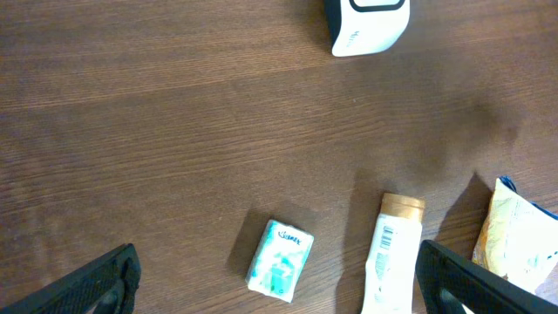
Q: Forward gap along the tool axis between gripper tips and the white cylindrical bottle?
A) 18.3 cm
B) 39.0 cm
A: A
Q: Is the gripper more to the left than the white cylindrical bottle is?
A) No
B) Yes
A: B
